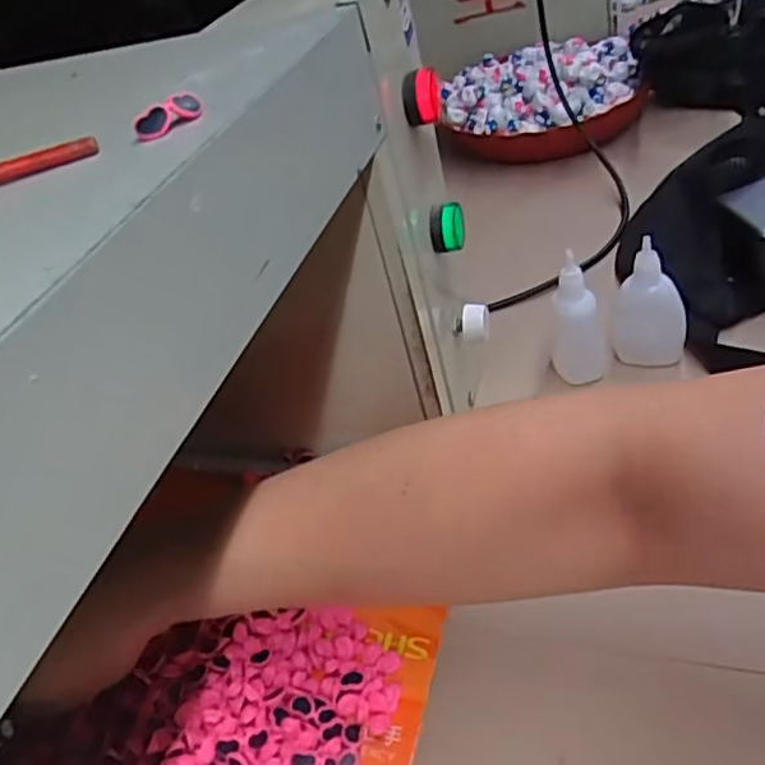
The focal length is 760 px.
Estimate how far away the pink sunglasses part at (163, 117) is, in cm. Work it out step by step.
Opposite edges: (135, 133), (200, 101)
Real span ≈ 2.3 cm
Apparent span = √((200 - 135)² + (133 - 101)²) = 72 px
Distance = focal length · real span / apparent span = 760 · 2.3 / 72 = 24.3 cm
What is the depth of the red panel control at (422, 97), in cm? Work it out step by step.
Opposite edges: (422, 66), (422, 125)
Real span ≈ 3.1 cm
Apparent span = 125 - 66 = 59 px
Distance = focal length · real span / apparent span = 760 · 3.1 / 59 = 39.9 cm
